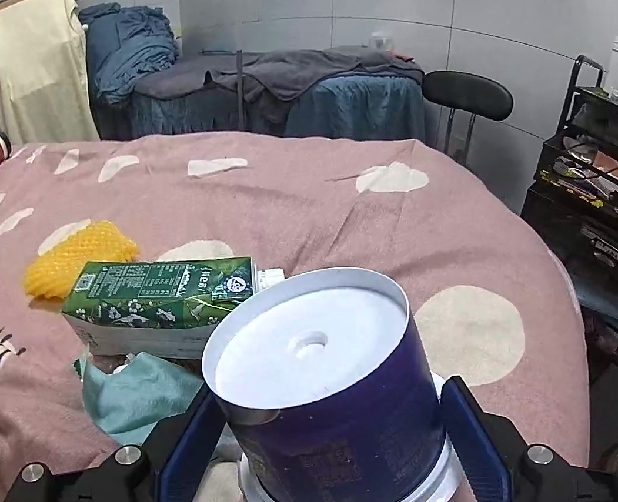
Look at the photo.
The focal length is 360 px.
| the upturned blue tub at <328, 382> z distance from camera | 7.9 cm |
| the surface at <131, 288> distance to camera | 18.3 cm |
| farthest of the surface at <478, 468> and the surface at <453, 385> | the surface at <453, 385> |
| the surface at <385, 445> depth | 8.3 cm |
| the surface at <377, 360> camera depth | 8.1 cm |
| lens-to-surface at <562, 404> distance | 14.7 cm |
